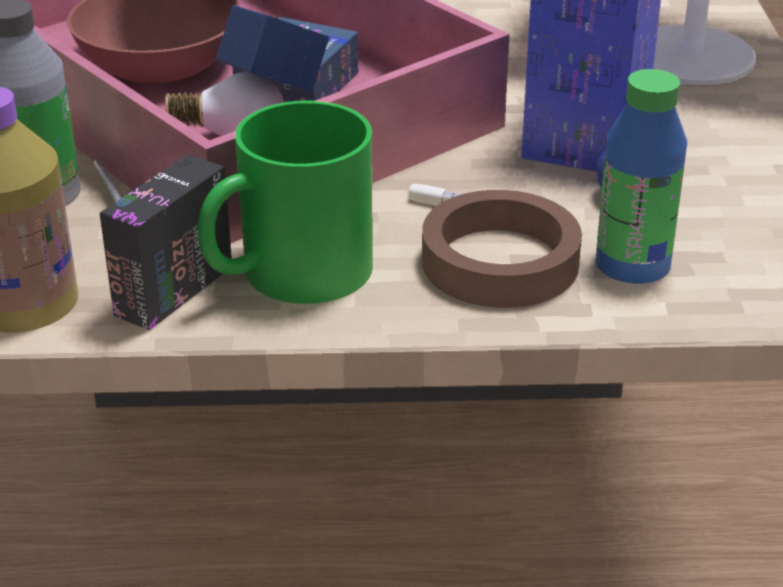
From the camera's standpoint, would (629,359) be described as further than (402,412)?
No

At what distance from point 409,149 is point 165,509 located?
94.7 centimetres

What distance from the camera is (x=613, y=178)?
864mm

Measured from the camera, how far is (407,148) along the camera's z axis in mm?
1004

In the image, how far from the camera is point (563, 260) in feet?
2.865

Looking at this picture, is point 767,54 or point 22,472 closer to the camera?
point 767,54

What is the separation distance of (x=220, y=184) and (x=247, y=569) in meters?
0.990

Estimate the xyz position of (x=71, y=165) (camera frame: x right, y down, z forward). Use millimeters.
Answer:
(-216, -86, 965)

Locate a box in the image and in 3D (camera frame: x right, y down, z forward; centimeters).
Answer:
(161, 242), at (-13.4, -3.0, 83.6)

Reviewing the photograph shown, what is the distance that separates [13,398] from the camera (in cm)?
200.4

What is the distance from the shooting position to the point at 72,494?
1.844m

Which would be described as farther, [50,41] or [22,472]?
[22,472]

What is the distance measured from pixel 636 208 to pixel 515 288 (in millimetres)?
88

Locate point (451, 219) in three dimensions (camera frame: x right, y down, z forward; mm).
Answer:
(39, -48, 923)

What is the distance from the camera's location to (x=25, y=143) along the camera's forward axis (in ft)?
2.661

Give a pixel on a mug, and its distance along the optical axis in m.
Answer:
[299,203], 0.836 m

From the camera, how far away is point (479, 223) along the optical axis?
0.941 meters

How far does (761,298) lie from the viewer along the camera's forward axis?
2.892ft

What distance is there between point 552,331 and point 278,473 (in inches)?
42.25
